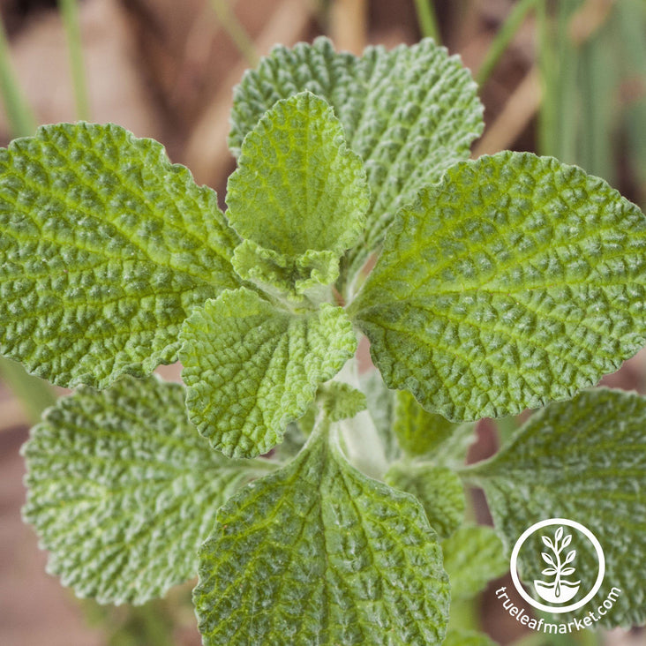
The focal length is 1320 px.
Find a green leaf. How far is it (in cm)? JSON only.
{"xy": [322, 560], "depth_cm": 17.9}
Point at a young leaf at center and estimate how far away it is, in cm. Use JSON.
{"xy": [297, 192], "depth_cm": 18.1}
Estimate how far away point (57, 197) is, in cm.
17.8
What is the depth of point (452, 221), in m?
0.176
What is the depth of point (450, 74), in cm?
19.3
